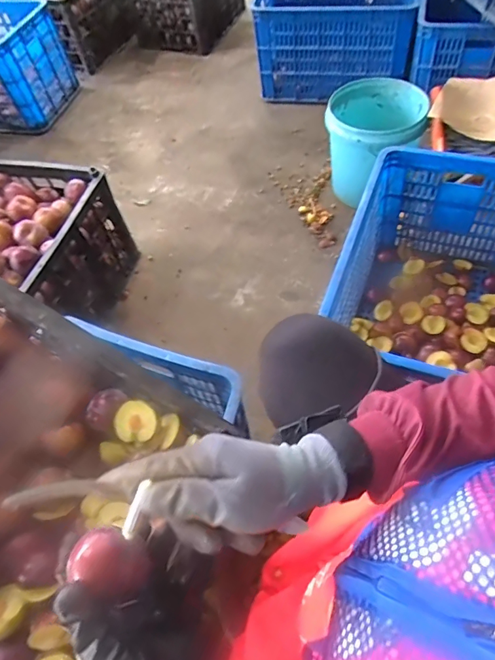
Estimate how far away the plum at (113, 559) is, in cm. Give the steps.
Endpoints: (65, 565), (151, 565)
Physical span ≈ 5.8 cm
Span in the image = 151 − 65 = 86 px
Focal length ≈ 440 px
Depth = focal length × physical span ÷ span in the image = 440 × 5.8 ÷ 86 = 29.7 cm
